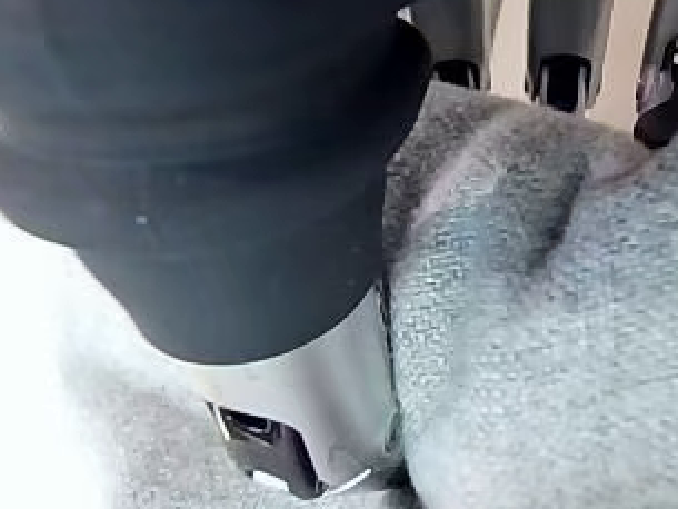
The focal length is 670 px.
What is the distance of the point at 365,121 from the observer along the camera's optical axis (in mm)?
61

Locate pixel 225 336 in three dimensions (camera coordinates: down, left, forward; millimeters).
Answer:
(9, 12, 75)

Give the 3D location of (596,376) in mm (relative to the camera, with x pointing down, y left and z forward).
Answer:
(13, -27, 69)

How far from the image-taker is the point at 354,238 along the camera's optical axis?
0.230 feet

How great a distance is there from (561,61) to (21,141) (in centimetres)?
11.7

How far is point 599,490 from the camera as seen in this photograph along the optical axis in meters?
0.070

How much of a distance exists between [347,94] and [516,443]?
0.042 metres

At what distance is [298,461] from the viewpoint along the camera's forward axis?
92 mm

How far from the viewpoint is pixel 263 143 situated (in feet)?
0.191

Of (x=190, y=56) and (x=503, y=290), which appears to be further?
(x=503, y=290)

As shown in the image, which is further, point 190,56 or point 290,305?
point 290,305

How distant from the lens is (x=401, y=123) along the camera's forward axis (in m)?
0.064

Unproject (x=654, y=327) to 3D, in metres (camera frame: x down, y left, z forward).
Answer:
(0.008, -0.033, 0.067)

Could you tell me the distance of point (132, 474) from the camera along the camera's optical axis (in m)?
0.114

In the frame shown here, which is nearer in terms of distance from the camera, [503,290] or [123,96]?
[123,96]

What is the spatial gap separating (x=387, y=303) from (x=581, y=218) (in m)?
0.024

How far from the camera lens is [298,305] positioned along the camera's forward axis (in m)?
0.073

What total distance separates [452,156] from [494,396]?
29 mm

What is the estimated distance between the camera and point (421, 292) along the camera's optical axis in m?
0.077

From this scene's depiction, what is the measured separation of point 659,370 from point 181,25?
56mm
